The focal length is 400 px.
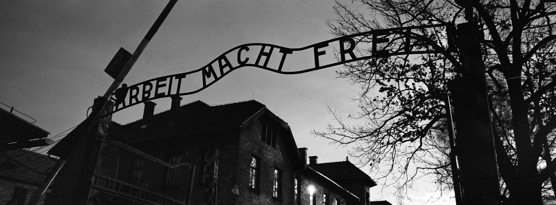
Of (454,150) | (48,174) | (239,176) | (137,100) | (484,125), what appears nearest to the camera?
(484,125)

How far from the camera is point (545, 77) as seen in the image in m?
11.0

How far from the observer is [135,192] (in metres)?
21.1

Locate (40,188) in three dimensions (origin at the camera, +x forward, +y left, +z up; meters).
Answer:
(8.07, 4.82, -1.74)

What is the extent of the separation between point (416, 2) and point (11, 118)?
11853 millimetres

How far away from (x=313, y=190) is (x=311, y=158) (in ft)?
45.2

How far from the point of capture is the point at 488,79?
13.0 metres

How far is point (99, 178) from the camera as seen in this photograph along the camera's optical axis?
21.0 meters

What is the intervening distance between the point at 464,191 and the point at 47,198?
764 centimetres

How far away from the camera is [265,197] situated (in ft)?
71.3

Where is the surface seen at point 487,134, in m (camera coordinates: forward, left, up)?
(3.08, -1.62, -0.25)

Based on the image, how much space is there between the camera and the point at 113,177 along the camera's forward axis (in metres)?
22.9

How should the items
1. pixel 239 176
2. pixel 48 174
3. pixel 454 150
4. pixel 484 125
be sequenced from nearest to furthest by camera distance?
pixel 484 125 → pixel 454 150 → pixel 48 174 → pixel 239 176

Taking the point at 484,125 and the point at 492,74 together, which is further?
the point at 492,74

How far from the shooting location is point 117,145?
880 inches

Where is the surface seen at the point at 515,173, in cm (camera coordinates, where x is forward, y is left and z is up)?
(1054, -630, -189)

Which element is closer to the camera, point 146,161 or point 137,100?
point 137,100

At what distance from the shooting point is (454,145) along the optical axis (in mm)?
3824

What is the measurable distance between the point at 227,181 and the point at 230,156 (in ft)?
4.29

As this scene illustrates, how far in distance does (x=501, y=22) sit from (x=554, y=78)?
2132 millimetres

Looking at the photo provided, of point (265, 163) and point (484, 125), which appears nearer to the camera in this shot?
point (484, 125)

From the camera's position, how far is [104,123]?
6.71 meters

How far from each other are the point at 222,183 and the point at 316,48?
50.4ft
